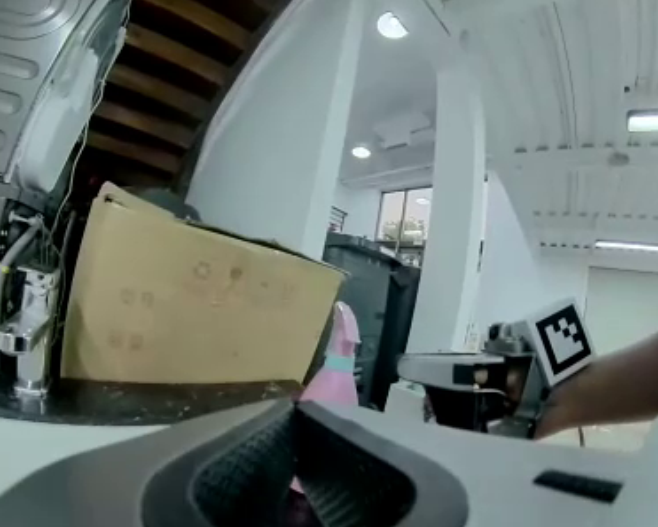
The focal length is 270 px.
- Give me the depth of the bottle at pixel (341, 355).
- Approx. 274 millimeters.
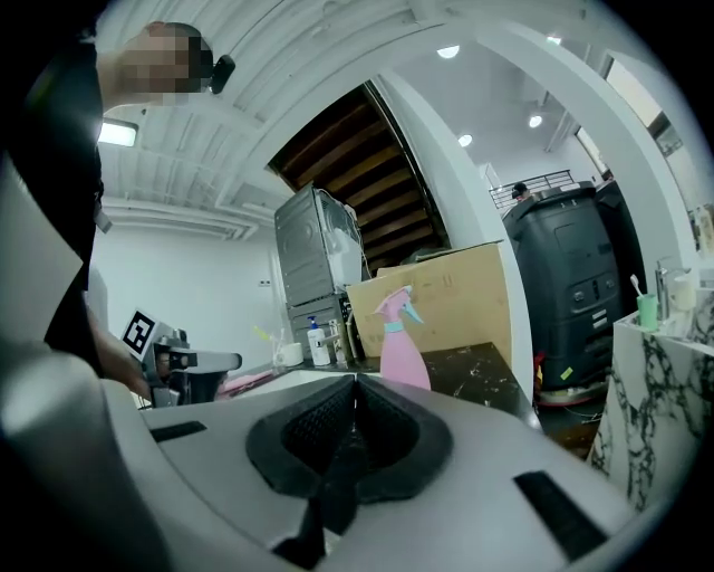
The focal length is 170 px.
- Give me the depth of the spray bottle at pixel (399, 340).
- Approx. 260 millimeters.
